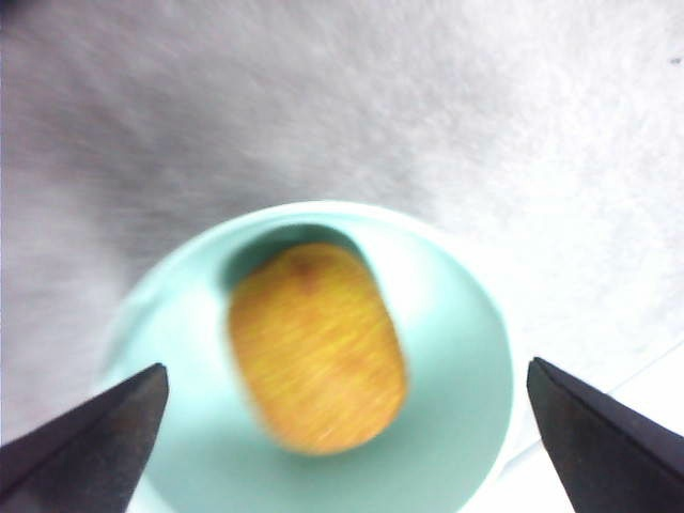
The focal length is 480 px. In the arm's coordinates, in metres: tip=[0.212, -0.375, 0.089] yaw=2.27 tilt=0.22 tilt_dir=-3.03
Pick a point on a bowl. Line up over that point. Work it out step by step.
Bowl: pixel (215, 462)
Going straight down, the gripper lands at: (342, 337)
Error right in the picture ≈ -0.045 m
Error up in the picture ≈ -0.051 m
Picture right, in the arm's axes = (cos(yaw), sin(yaw)) = (cos(2.27), sin(2.27)) = (-0.644, 0.765)
Picture up, in the arm's axes = (-sin(yaw), cos(yaw)) = (-0.765, -0.644)
Move = error right · picture right + error up · picture up = -0.045 · (-0.644, 0.765) + (-0.051) · (-0.765, -0.644) = (0.068, -0.002) m
New position = tip + move = (0.212, -0.375) + (0.068, -0.002) = (0.280, -0.377) m
Length of the move = √(0.068² + (-0.002)²) = 0.068 m
Lined up already (within 0.02 m)? 0.068 ≥ 0.02, so no
